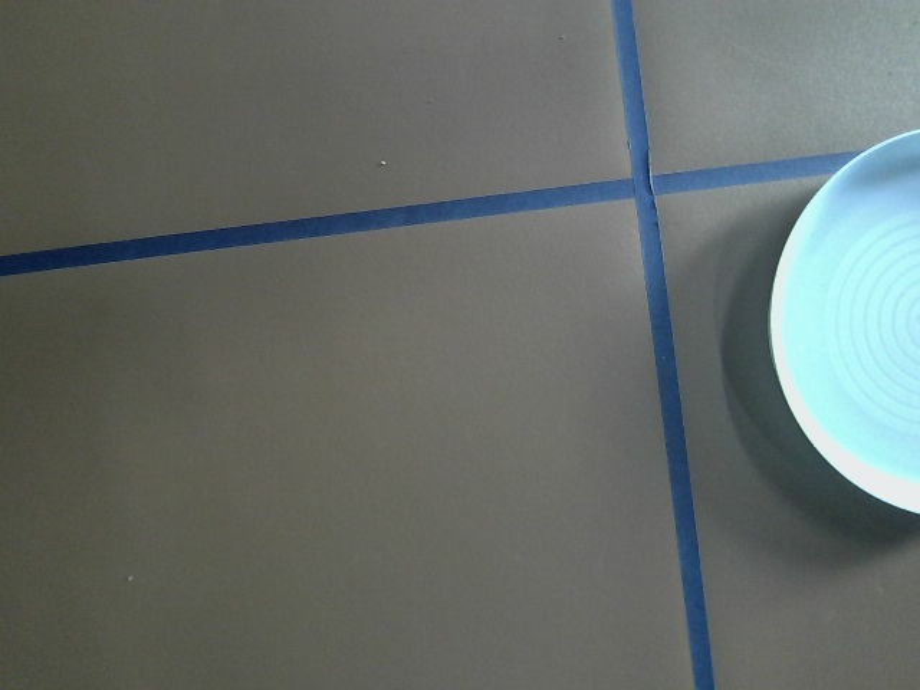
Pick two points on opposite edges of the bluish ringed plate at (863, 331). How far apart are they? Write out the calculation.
Real size ≈ 14.9 cm
Opposite edges: (843, 167), (843, 476)
Size in the image = 476 − 167 = 309 px
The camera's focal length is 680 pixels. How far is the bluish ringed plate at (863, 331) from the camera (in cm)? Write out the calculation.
Depth = focal length × real size / size in the image = 680 × 14.9 / 309 = 32.8 cm
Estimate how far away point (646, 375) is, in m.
0.34
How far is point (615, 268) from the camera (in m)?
0.34
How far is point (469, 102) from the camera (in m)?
0.34
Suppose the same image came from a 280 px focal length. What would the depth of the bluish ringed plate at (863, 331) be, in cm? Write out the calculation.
Depth = focal length × real size / size in the image = 280 × 14.9 / 309 = 13.5 cm
